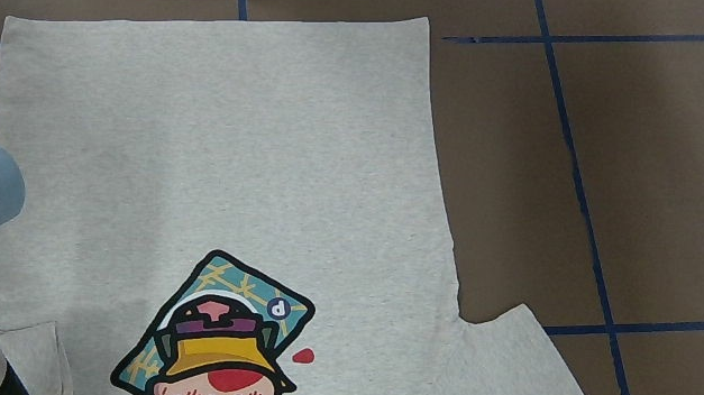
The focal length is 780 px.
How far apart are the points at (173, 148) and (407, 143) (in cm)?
28.2
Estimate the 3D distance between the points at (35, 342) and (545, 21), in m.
0.76
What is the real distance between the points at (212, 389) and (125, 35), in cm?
47.2
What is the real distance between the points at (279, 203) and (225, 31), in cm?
25.8
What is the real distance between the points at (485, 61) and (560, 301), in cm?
33.5
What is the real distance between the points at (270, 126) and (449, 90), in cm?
23.3
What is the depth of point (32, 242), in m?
0.87
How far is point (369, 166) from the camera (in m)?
0.93
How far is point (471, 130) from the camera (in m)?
0.96
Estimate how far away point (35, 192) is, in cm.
89.3
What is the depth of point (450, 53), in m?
1.01
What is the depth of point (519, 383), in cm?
81.9
